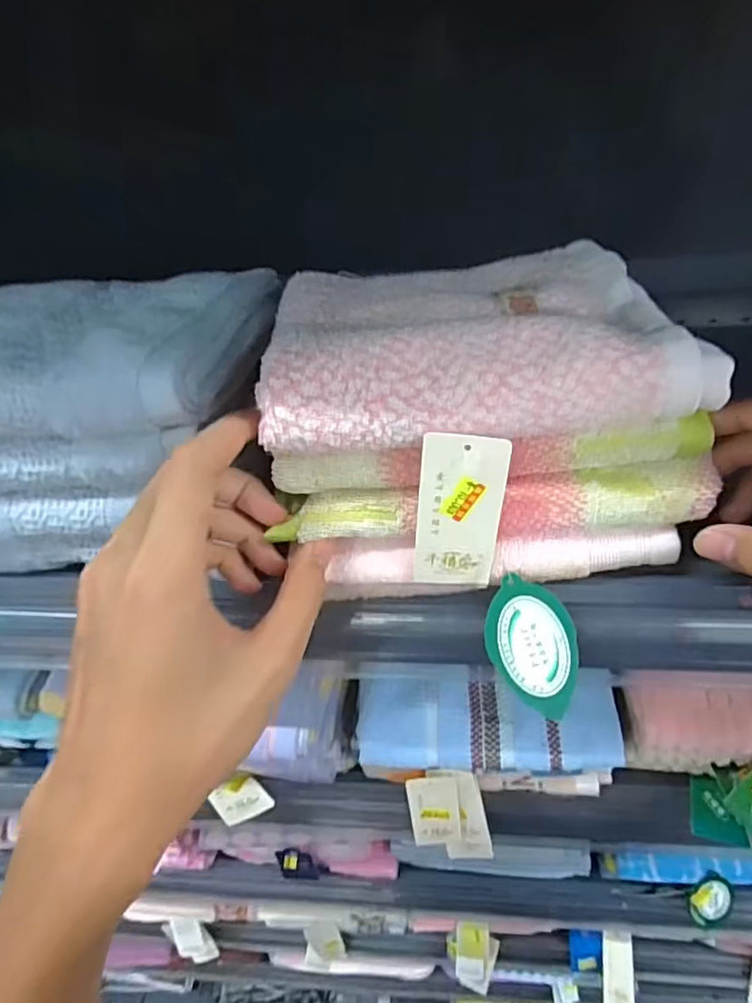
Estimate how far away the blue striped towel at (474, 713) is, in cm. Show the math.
Edges: (356, 721), (622, 725)
Real size ≈ 18.3 cm
Apparent size = √((622 − 356)² + (725 − 721)²) = 266 px
Focal length ≈ 590 px
Distance = focal length × real size ÷ apparent size = 590 × 18.3 ÷ 266 = 40.6 cm
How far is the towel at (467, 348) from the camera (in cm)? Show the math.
Edges: (257, 402), (723, 351)
Real size ≈ 22.2 cm
Apparent size = √((723 − 257)² + (402 − 351)²) = 469 px
Distance = focal length × real size ÷ apparent size = 590 × 22.2 ÷ 469 = 27.9 cm
